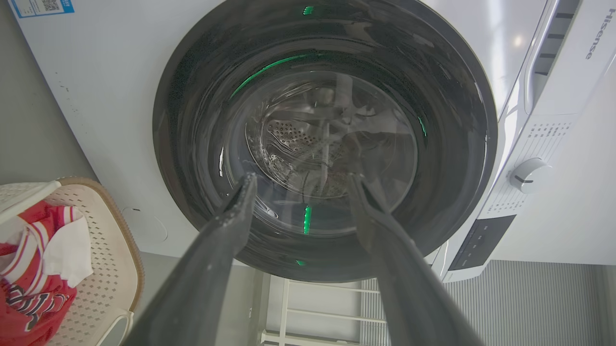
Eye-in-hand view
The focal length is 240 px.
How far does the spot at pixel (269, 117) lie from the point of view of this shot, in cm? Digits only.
39.8
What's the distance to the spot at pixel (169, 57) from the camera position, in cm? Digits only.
33.1
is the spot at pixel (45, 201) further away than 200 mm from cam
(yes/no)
yes
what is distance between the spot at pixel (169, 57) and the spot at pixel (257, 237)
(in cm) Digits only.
32.9
